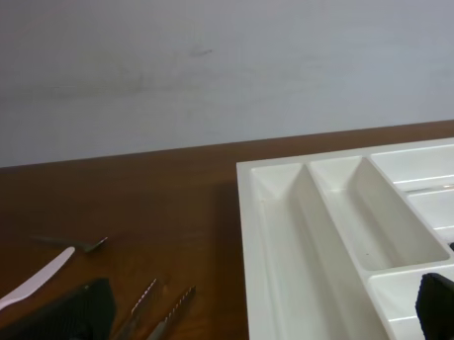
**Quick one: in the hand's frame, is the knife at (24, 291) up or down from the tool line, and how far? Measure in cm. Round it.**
You'd move 18 cm down.

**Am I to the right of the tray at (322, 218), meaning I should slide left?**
no

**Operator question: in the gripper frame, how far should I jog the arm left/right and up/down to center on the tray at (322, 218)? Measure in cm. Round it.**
You'd move 6 cm right and 12 cm down.

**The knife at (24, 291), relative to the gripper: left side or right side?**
Pretty sure it's left.

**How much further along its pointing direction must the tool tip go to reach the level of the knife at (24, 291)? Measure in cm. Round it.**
17 cm along the approach axis.

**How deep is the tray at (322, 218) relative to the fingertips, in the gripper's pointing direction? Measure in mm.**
The tray at (322, 218): 223 mm.

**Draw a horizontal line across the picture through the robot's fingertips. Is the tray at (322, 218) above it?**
Yes.

